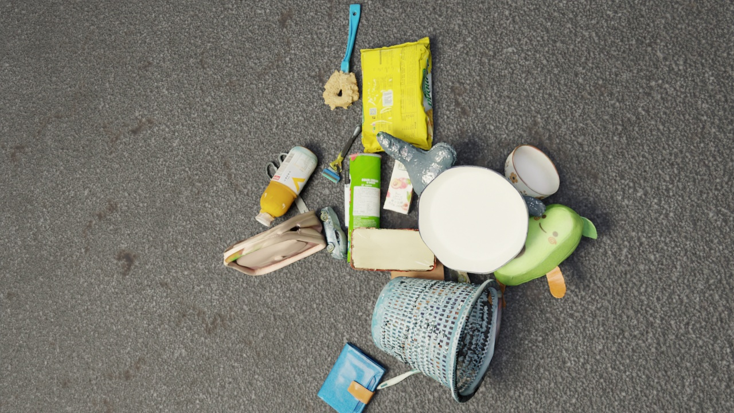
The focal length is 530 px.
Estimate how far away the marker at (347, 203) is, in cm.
116.3
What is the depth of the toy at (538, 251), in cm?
100.8
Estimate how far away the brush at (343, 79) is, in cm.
119.6
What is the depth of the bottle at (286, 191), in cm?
115.7
